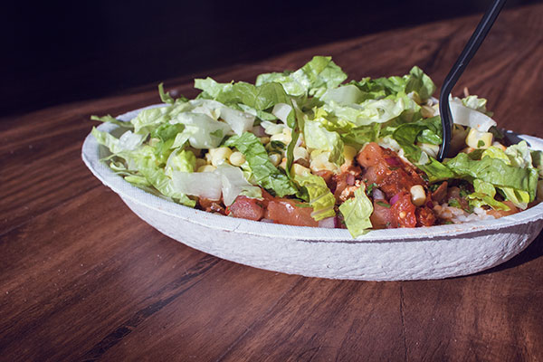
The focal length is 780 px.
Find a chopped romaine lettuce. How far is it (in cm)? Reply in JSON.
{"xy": [261, 165], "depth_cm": 34.4}
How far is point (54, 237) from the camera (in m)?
0.363
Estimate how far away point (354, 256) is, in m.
0.299
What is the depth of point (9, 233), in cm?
36.7
